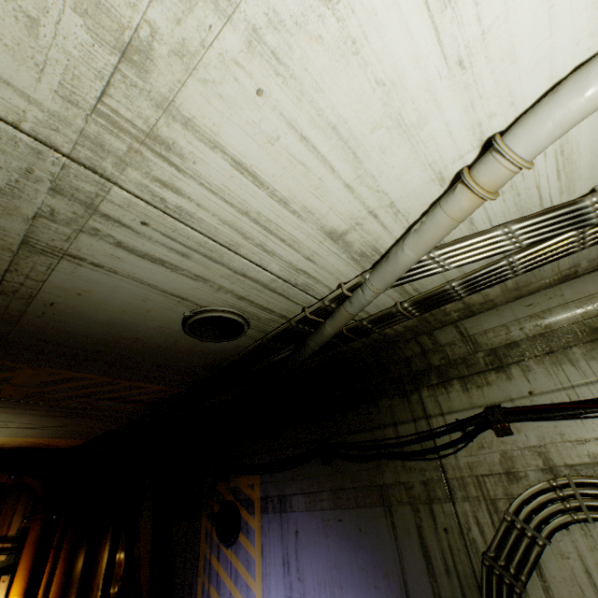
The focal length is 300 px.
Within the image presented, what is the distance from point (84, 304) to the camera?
325 cm

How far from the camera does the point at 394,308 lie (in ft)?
12.6

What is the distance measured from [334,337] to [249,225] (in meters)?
2.35

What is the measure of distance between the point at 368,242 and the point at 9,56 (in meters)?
2.58

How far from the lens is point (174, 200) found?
2248 mm

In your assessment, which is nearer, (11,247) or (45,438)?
(11,247)

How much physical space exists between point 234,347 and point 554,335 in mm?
4492

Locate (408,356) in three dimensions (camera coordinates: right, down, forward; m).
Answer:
(1.90, 1.00, 5.18)

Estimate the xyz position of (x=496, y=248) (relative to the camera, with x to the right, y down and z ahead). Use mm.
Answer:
(1895, -488, 2867)

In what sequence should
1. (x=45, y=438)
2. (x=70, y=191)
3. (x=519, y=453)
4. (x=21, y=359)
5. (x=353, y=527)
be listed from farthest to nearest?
1. (x=45, y=438)
2. (x=353, y=527)
3. (x=21, y=359)
4. (x=519, y=453)
5. (x=70, y=191)

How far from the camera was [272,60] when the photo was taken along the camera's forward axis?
1.58 meters

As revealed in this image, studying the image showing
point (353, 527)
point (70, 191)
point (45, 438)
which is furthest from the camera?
point (45, 438)

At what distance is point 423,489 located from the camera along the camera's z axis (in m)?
4.43

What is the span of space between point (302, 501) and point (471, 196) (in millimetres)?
5871

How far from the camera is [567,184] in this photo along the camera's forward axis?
248cm

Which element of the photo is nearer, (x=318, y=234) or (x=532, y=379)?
(x=318, y=234)

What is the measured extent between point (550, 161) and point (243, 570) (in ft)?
26.4

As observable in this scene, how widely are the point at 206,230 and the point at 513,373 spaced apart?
4461 millimetres

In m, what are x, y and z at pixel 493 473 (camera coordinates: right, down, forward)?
(2.59, 2.32, 3.97)

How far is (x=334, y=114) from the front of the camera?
1838 millimetres

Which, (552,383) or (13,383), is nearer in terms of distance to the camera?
(552,383)

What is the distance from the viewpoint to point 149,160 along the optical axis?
1.97 m

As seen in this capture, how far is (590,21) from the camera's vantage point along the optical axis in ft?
5.14
